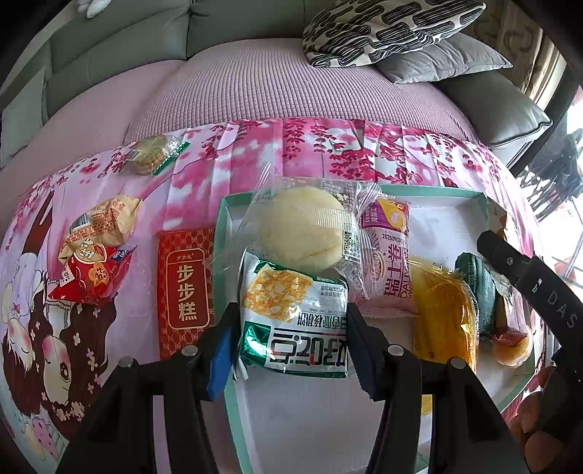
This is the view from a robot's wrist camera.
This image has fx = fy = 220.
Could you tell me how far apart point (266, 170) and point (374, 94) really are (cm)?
Straight line: 26.0 cm.
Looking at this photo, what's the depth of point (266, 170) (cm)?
Its depth is about 20.8 cm.
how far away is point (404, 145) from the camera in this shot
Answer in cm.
24.5 cm from the camera.
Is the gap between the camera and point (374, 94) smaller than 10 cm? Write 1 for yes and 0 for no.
0
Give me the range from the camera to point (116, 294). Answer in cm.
Around 14.9 cm.
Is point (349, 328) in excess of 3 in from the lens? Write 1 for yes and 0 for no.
1
